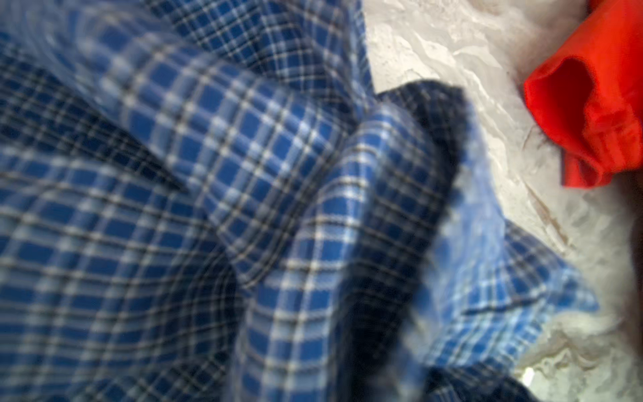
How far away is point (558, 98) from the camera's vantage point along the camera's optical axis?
15.0cm

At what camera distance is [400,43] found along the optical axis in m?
0.144

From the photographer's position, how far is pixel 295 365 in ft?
0.143

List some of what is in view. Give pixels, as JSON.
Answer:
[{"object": "cloth", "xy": [243, 174]}]

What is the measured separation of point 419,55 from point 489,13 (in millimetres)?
70

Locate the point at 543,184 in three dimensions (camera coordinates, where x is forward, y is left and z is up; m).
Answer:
(0.154, -0.156, 0.014)

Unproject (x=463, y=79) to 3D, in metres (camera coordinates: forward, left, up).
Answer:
(0.150, -0.099, 0.079)

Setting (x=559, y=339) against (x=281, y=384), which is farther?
(x=559, y=339)

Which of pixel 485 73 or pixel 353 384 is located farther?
pixel 485 73

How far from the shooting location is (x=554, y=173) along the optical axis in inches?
6.14

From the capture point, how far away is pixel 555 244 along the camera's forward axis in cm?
15.0

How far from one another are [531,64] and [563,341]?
0.582 ft

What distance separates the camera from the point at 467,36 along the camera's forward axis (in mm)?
154

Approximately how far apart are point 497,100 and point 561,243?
0.100 m

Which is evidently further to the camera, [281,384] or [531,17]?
[531,17]

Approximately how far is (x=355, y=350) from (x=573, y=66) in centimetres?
21.0

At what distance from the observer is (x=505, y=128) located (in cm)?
15.2

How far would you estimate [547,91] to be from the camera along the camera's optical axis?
14.9cm
